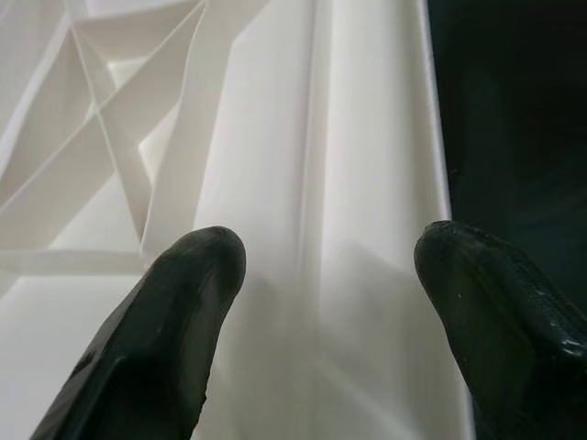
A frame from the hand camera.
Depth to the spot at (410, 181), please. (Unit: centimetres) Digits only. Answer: 15.1
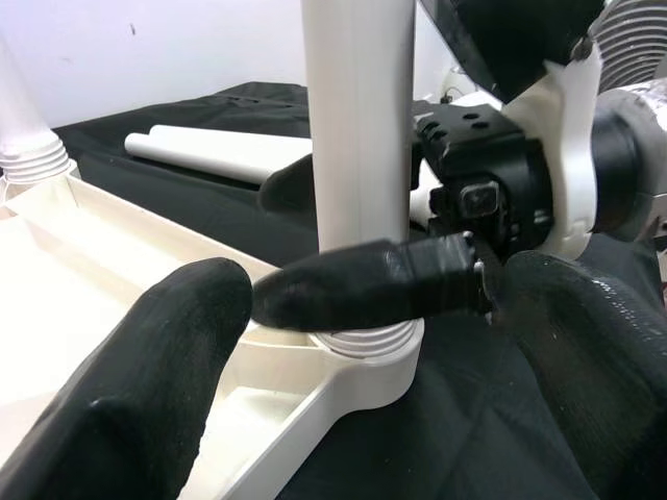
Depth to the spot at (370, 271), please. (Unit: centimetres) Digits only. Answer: 11.2
